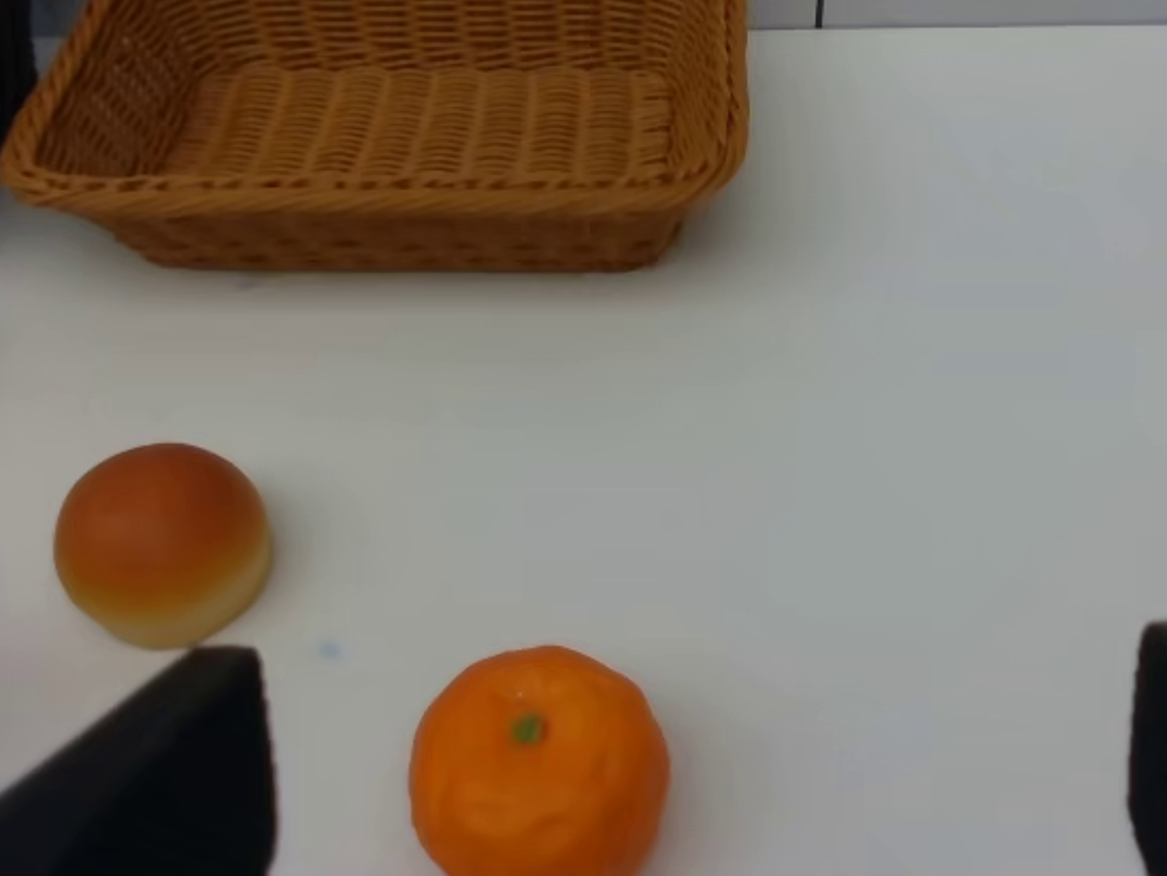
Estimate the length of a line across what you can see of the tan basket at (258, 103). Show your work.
Actual span ≈ 28.9 cm
Opposite edges: (28, 102), (746, 102)
Apparent span = 746 - 28 = 718 px
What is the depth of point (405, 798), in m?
0.389
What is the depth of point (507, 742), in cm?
34.6
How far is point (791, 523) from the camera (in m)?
0.452
